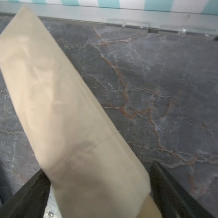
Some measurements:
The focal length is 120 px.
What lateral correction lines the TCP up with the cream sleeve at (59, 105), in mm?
Approximately 27 mm left.
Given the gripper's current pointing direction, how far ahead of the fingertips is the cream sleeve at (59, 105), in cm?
1.0 cm.
